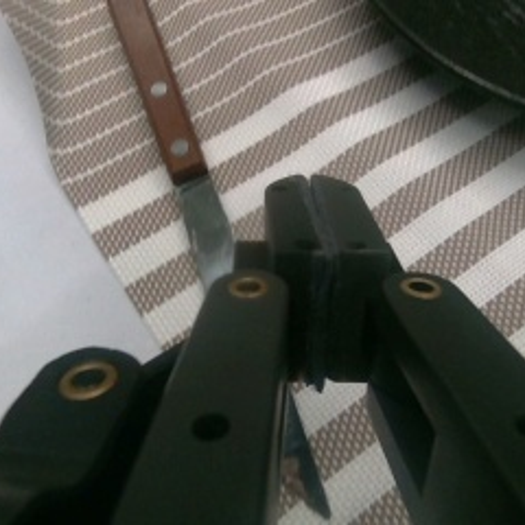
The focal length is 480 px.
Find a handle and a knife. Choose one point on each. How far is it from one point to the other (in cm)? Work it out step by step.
Handle: at (158, 86), depth ≈ 17.4 cm
Knife: at (138, 33), depth ≈ 18.6 cm
Offset across the image ≈ 2.7 cm
Depth offset = 18.6 - 17.4 = 1.2 cm
Distance = √(offset across the image² + depth offset²) = √(2.7² + 1.2²) = 3.0 cm
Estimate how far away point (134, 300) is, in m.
0.146
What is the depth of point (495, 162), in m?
0.165
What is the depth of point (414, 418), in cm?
7.3
